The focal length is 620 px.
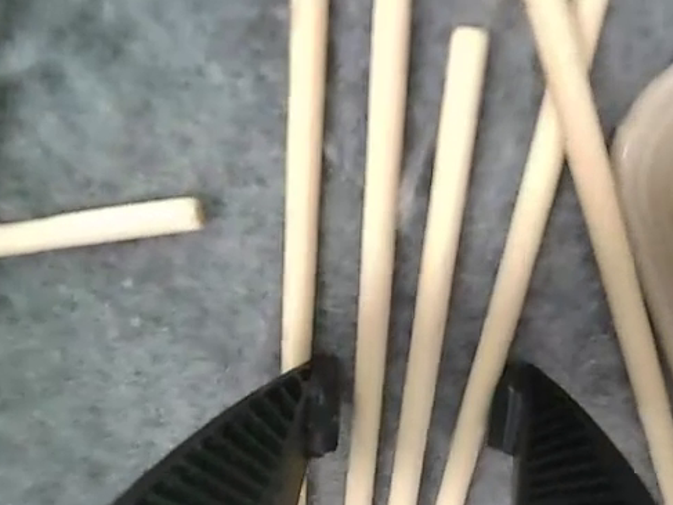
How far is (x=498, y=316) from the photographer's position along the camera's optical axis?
4.26 inches

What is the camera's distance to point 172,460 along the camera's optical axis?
0.315ft

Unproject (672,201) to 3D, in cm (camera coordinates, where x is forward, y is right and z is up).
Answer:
(8.9, 5.0, 0.8)

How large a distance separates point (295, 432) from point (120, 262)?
0.138 feet

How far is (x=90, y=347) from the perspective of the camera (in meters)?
0.118

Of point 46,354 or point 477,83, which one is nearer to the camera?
point 477,83

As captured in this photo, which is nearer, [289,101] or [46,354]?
[289,101]

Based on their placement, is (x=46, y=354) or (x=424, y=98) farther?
(x=46, y=354)

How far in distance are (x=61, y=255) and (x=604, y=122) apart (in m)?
0.093

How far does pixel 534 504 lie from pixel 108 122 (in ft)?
0.283

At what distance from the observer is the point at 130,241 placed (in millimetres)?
109

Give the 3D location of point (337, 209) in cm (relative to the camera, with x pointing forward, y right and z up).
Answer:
(10.5, 0.0, 0.7)

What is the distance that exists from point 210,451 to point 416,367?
1.54 inches

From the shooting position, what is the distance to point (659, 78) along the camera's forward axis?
0.093 m

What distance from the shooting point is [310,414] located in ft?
0.346

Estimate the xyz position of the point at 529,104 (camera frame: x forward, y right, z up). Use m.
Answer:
(0.097, 0.030, 0.023)

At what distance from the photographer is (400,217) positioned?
4.13 inches

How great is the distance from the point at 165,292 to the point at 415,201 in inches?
1.85

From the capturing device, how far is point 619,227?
0.325ft

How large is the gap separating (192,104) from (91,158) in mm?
19

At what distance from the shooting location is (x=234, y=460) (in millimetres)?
97
